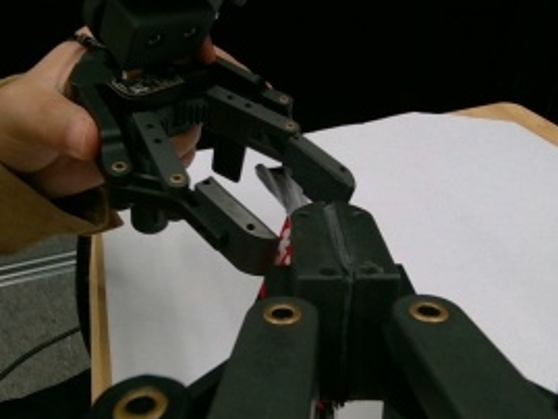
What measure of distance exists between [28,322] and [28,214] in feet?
3.425

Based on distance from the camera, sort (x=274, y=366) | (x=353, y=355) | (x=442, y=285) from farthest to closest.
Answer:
(x=442, y=285)
(x=353, y=355)
(x=274, y=366)

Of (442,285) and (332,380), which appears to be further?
(442,285)

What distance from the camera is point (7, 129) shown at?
233mm

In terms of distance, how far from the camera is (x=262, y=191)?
451 mm

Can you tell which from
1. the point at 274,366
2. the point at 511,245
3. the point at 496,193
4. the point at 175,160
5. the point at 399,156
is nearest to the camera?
the point at 274,366

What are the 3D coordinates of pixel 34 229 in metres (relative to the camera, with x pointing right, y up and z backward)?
(-0.160, -0.013, -0.297)

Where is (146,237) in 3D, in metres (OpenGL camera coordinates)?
(-0.117, -0.025, -0.401)

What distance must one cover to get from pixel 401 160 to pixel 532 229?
15.1 centimetres

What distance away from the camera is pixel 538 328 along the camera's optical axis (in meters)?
0.316

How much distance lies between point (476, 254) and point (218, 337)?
22.4cm

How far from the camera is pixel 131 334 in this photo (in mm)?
319

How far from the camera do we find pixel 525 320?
0.322 m

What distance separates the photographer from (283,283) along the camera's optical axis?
0.088 m

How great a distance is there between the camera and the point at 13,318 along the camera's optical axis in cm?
117.4

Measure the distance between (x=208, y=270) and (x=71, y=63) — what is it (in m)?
0.193

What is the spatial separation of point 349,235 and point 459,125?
1.711 ft

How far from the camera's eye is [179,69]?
0.211 metres

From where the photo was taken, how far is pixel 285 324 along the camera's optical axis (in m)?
0.067

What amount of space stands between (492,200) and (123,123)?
1.198 ft

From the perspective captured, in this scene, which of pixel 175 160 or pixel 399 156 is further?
pixel 399 156

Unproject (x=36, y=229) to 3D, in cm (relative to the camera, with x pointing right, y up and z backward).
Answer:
(-15.9, -1.3, -29.7)

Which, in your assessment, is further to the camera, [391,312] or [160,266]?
[160,266]
